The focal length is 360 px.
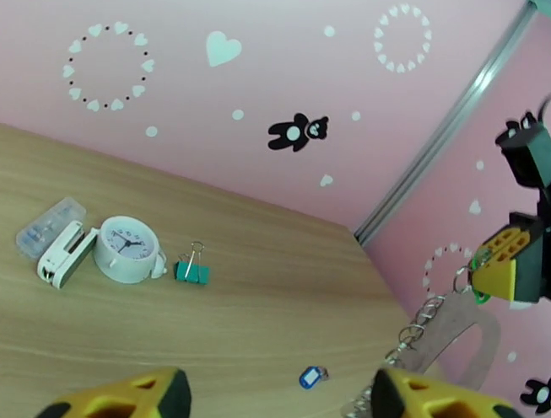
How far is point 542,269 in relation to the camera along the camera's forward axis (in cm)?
22.3

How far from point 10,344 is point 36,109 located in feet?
1.466

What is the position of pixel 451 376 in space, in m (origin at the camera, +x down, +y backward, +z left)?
(0.422, -0.732, -0.444)

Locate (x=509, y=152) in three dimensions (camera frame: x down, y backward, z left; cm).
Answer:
(-4.7, -24.0, -19.2)

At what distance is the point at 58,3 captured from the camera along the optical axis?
42.0 centimetres

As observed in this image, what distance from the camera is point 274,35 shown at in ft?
2.016

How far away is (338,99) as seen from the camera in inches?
29.86

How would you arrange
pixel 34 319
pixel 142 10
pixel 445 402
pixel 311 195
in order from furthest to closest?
pixel 311 195 → pixel 142 10 → pixel 34 319 → pixel 445 402

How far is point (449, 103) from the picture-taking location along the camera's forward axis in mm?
884

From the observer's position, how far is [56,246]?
36.1 centimetres

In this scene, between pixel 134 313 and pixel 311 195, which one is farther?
pixel 311 195

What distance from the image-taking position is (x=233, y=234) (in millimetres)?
664

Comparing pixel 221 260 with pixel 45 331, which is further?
pixel 221 260

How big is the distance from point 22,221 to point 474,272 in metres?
0.519

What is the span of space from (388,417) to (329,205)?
895 mm

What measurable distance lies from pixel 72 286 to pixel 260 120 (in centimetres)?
50.0

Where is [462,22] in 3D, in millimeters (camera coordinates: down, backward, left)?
(-488, -720, -485)

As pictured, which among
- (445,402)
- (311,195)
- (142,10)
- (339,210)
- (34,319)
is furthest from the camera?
(339,210)

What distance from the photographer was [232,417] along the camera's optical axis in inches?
13.86

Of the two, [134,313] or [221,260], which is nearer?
[134,313]

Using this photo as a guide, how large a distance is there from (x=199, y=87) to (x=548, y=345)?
940 millimetres

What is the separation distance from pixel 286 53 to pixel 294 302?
1.542 feet

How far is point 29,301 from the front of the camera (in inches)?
12.17
